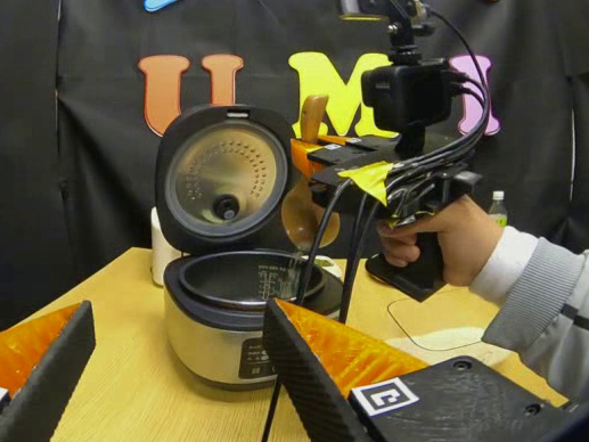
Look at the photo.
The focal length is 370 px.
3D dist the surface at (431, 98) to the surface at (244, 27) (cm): 94.6
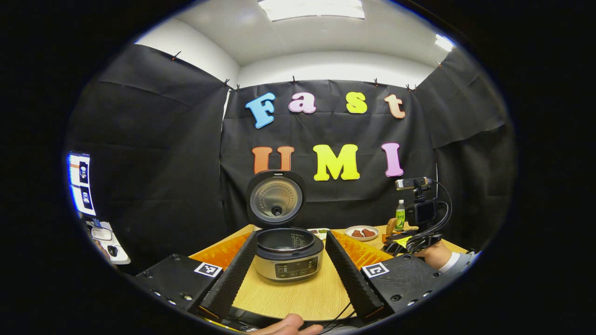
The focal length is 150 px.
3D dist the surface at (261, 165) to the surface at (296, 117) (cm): 51.7
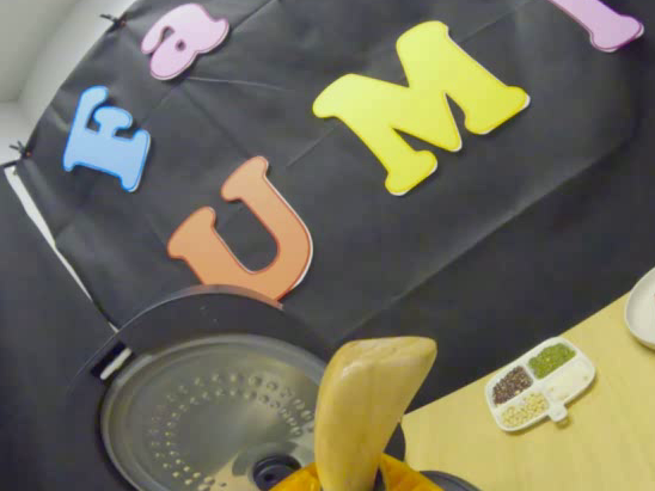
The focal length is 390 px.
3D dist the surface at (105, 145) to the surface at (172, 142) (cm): 21.1
